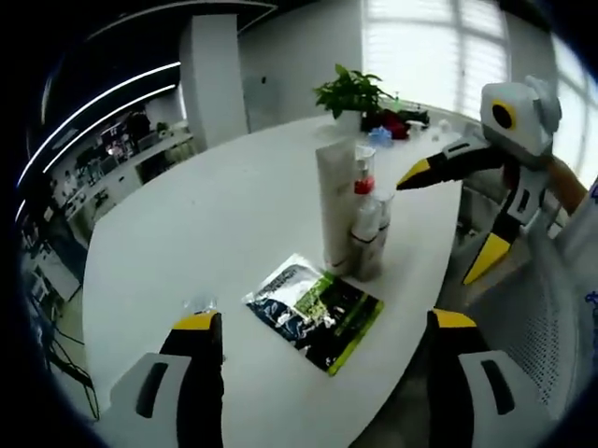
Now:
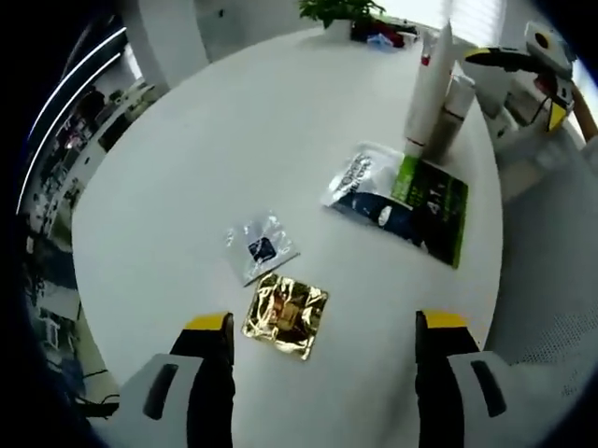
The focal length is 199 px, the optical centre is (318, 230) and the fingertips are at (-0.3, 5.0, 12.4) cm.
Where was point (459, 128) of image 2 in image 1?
[373, 249]
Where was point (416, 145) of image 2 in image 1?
[329, 265]
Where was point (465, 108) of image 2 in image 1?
[371, 231]
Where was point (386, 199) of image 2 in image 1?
[289, 308]
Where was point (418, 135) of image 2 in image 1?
[329, 257]
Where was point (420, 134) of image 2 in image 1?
[330, 257]
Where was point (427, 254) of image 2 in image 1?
[305, 357]
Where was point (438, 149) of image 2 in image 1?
[355, 268]
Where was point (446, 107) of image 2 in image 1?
[352, 233]
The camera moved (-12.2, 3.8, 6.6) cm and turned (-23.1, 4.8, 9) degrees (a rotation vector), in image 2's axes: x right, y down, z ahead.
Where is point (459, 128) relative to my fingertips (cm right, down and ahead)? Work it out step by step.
In image 1: (373, 249)
Lens distortion: too large to triangulate
Depth ~ 15.6 cm
Right of the camera ~ 15.6 cm
Down from the camera ~ -11.3 cm
Offset = (right, down, depth) - fingertips = (15.6, -11.3, 15.6) - (-0.3, 5.0, 12.4) = (15.9, -16.3, 3.2) cm
Between the fingers? no
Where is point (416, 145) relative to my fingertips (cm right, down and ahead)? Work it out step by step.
In image 1: (329, 265)
Lens distortion: too large to triangulate
Depth ~ 19.5 cm
Right of the camera ~ 11.4 cm
Down from the camera ~ -9.9 cm
Offset = (right, down, depth) - fingertips = (11.4, -9.9, 19.5) - (-0.3, 5.0, 12.4) = (11.7, -14.9, 7.1) cm
Between the fingers? no
